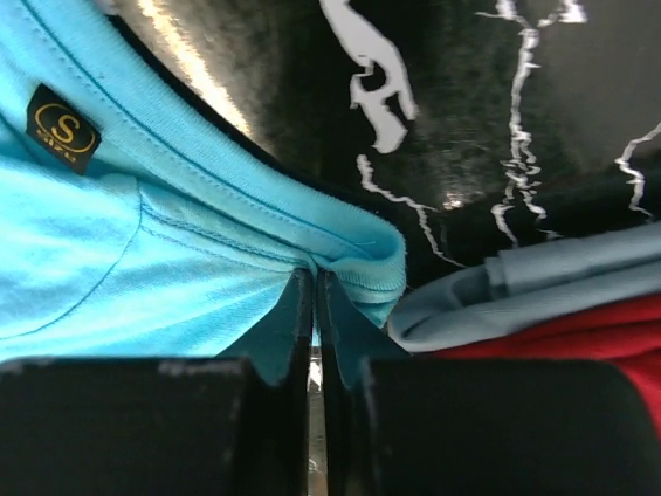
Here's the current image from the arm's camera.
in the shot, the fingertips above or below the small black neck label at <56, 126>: below
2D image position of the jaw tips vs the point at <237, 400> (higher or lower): higher
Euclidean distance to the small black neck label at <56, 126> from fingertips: 8.4 centimetres
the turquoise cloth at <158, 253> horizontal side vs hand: left
